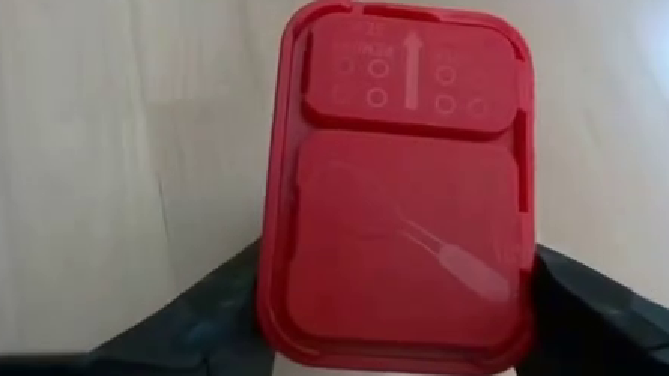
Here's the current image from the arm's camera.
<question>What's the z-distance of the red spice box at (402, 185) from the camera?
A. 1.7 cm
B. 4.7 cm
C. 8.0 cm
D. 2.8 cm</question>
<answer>C</answer>
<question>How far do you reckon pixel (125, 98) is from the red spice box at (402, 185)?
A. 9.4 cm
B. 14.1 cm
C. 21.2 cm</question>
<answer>B</answer>
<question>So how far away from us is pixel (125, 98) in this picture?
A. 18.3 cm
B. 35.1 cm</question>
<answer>A</answer>
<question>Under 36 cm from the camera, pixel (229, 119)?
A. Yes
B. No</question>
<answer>A</answer>
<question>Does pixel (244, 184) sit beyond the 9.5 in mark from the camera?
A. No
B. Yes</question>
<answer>A</answer>
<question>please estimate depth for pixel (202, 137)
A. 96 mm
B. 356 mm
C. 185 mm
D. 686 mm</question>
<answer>C</answer>
